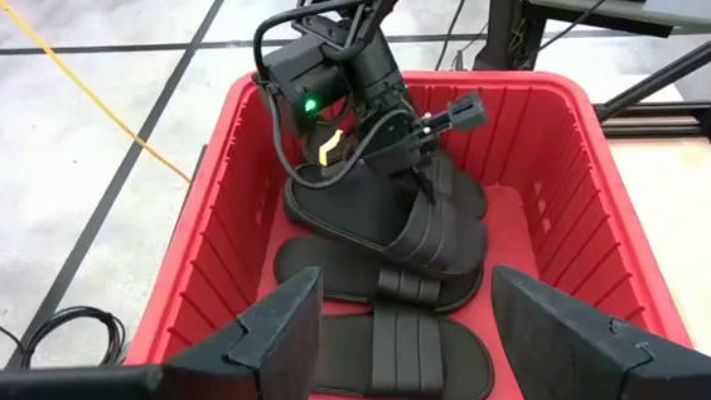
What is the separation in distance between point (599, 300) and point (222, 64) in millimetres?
2514

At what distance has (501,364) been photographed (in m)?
0.484

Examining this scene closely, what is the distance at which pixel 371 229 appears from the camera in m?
0.485

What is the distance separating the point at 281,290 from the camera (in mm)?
88

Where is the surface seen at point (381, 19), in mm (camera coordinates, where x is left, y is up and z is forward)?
(-22, 154, 350)

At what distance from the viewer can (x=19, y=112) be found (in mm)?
2377

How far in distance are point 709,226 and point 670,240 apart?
67 millimetres

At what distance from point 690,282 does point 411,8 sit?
2652 millimetres

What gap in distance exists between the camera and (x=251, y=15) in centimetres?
283.2

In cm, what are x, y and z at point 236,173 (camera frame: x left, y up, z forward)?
(13.8, 3.0, 48.1)

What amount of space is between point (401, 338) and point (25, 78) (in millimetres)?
3112

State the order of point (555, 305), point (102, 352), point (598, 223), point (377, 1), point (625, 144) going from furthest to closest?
1. point (102, 352)
2. point (625, 144)
3. point (598, 223)
4. point (377, 1)
5. point (555, 305)

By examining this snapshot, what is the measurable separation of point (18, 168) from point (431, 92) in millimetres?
2369

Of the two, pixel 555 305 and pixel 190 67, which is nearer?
pixel 555 305

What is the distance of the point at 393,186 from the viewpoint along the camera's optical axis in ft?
1.724

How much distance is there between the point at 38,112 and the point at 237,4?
1434mm

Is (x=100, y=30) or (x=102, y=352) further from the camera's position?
(x=100, y=30)

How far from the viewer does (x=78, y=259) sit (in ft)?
5.623

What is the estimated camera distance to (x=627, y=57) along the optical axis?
7.354 ft

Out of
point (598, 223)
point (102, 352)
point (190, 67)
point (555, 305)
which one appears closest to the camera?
point (555, 305)

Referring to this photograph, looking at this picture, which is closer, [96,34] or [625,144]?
[625,144]

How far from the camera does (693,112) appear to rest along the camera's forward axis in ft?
2.288

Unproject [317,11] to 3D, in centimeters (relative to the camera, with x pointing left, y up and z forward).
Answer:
(3.2, 15.6, 34.3)
